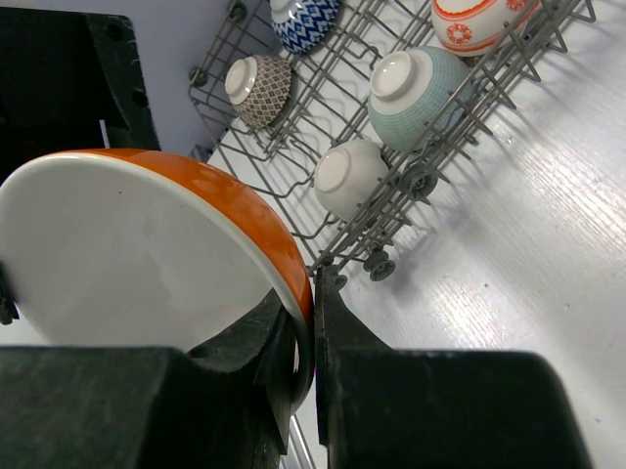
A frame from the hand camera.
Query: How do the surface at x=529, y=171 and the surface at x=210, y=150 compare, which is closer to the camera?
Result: the surface at x=529, y=171
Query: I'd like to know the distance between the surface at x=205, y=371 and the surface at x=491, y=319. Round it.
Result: roughly 35 cm
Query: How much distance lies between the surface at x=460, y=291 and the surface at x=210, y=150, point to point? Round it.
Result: roughly 59 cm
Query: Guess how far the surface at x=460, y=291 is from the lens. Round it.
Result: roughly 36 cm
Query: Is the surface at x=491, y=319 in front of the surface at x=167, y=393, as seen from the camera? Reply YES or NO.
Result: NO
